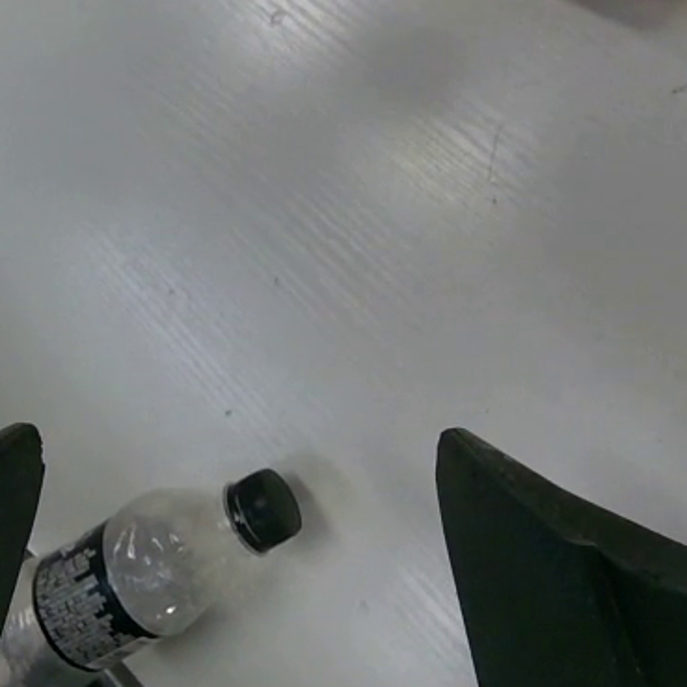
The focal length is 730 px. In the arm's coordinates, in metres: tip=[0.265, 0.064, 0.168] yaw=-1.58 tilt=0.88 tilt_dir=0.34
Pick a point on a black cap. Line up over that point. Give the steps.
Black cap: at (261, 503)
Where the gripper would land: (401, 374)
Error right in the picture ≈ -0.047 m
Error up in the picture ≈ -0.049 m
Picture right, in the arm's axes = (cos(yaw), sin(yaw)) = (cos(-1.58), sin(-1.58)) = (-0.009, -1.000)
Picture up, in the arm's axes = (-sin(yaw), cos(yaw)) = (1.000, -0.009)
Move = error right × picture right + error up × picture up = -0.047 × (-0.009, -1.000) + (-0.049) × (1.000, -0.009) = (-0.049, 0.047) m
Target = tip + move = (0.265, 0.064) + (-0.049, 0.047) = (0.216, 0.111) m
Distance to move = √((-0.049)² + 0.047²) = 0.068 m
Lined up before the move (within 0.02 m)? 0.068 ≥ 0.02, so no
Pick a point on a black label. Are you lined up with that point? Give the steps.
Black label: at (88, 624)
Where the gripper would land: (401, 374)
Error right in the picture ≈ -0.113 m
Error up in the picture ≈ -0.100 m
Picture right, in the arm's axes = (cos(yaw), sin(yaw)) = (cos(-1.58), sin(-1.58)) = (-0.009, -1.000)
Picture up, in the arm's axes = (-sin(yaw), cos(yaw)) = (1.000, -0.009)
Move = error right × picture right + error up × picture up = -0.113 × (-0.009, -1.000) + (-0.100) × (1.000, -0.009) = (-0.099, 0.114) m
Target = tip + move = (0.265, 0.064) + (-0.099, 0.114) = (0.166, 0.178) m
Distance to move = √((-0.099)² + 0.114²) = 0.151 m
Lined up (within 0.02 m)? 0.151 ≥ 0.02, so no
